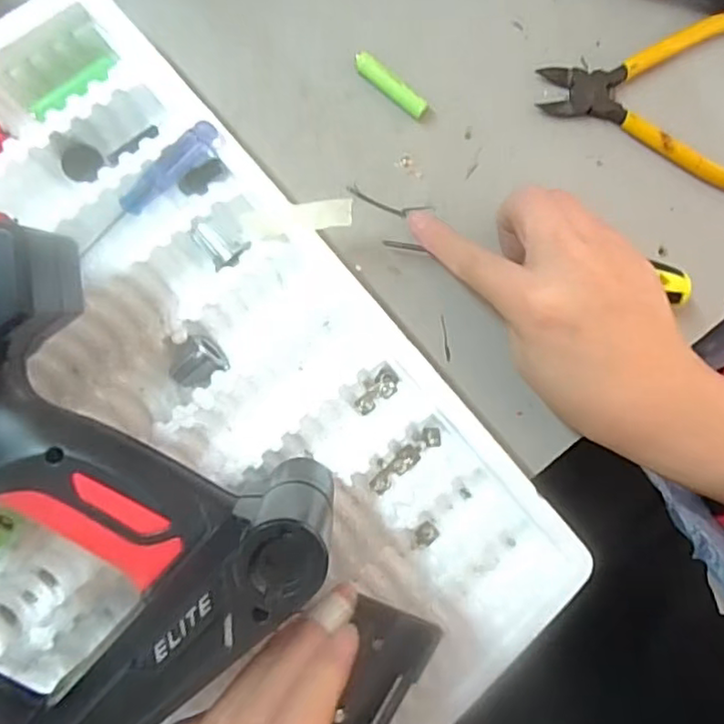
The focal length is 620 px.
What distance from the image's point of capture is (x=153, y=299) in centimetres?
30.3

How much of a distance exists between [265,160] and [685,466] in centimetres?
24.2

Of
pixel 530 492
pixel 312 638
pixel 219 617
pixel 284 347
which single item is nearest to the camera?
pixel 219 617

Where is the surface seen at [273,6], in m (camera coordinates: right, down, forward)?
(-0.045, -0.183, 0.314)

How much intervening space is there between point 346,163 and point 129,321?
0.127m

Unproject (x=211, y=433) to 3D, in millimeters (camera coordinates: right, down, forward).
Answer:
(-67, 31, 307)

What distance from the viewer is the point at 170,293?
1.004 feet

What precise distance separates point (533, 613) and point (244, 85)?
0.286 meters

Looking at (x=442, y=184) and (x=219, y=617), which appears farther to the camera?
(x=442, y=184)

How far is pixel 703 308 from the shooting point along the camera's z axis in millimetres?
318

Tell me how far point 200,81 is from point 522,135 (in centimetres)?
16.5

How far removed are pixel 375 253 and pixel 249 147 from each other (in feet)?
0.267

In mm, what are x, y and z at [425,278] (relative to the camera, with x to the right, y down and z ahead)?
(34, -44, 316)

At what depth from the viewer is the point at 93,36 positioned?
0.945 ft

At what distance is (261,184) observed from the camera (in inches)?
10.90

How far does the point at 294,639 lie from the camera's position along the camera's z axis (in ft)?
0.780

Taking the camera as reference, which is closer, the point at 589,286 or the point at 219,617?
the point at 219,617

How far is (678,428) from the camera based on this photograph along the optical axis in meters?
0.246

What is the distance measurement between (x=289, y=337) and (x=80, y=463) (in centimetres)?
10.6

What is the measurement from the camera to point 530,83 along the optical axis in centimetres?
31.1

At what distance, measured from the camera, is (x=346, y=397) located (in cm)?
30.5

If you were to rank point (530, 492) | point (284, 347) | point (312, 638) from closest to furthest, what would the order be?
1. point (312, 638)
2. point (530, 492)
3. point (284, 347)

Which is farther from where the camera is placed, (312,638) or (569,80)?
(569,80)
